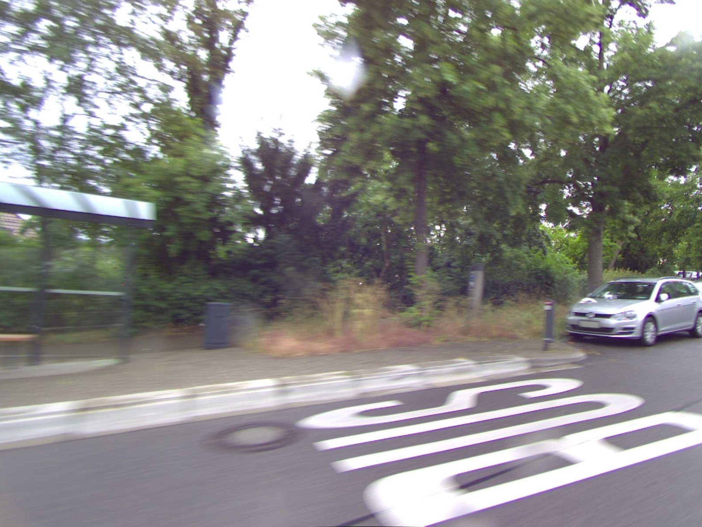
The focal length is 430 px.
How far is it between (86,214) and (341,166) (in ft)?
14.9

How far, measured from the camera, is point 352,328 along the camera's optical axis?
814 centimetres

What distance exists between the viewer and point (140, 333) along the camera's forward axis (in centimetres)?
977

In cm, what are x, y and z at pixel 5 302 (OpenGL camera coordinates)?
(-755, -82, -981)

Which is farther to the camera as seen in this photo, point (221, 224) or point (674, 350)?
point (221, 224)

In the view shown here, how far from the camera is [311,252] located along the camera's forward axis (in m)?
12.9

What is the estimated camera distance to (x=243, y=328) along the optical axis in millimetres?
10656

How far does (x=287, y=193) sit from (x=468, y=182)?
5.40 meters

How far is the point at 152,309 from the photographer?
10.2 metres

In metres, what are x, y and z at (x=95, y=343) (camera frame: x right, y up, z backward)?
(-5.09, -1.53, -8.87)

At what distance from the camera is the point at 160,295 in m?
10.2

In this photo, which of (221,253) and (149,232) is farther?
(221,253)

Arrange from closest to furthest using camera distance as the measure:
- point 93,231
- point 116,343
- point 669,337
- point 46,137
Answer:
point 116,343 < point 669,337 < point 46,137 < point 93,231

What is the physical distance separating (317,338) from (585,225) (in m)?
9.31

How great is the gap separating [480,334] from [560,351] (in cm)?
220

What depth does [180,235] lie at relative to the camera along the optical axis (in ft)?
36.5

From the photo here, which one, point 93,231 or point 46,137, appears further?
point 93,231

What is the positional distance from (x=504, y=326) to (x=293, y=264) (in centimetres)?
585

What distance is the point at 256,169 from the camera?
37.6 ft

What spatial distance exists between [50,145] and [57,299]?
11.5 ft

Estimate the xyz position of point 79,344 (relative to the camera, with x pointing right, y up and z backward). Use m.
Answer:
(-5.22, -1.49, -8.57)

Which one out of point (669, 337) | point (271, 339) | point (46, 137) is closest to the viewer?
point (271, 339)

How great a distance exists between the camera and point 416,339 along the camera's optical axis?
8461 millimetres
